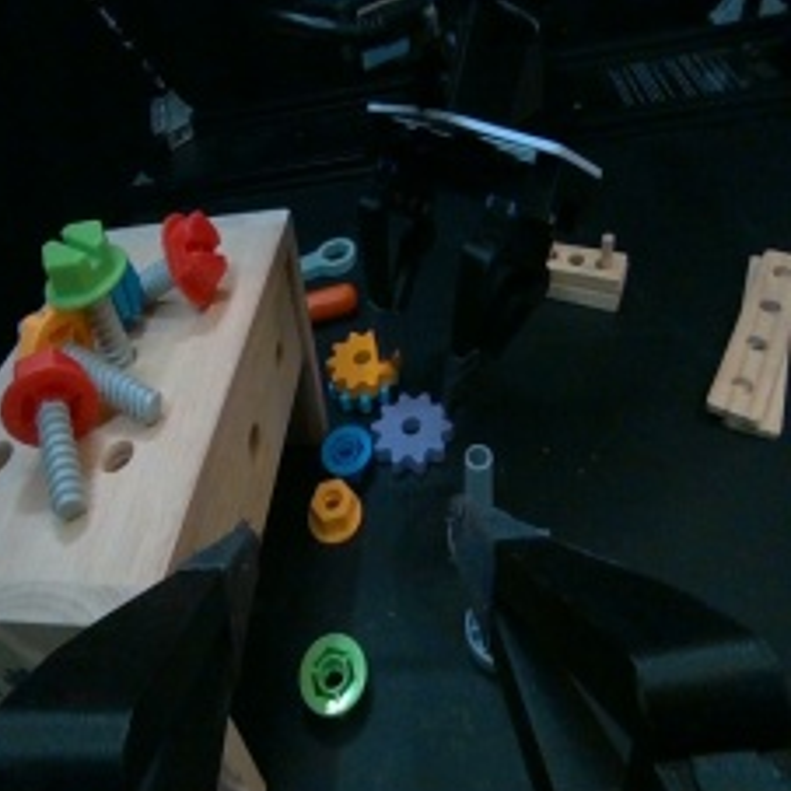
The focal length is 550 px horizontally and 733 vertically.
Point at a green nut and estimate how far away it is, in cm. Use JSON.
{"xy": [334, 666], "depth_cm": 28.0}
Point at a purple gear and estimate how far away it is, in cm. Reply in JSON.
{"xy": [414, 432], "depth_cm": 38.2}
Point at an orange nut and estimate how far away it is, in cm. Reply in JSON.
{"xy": [334, 512], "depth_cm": 34.0}
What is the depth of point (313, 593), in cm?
32.0
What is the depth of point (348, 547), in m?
0.334
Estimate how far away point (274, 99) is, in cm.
78.8
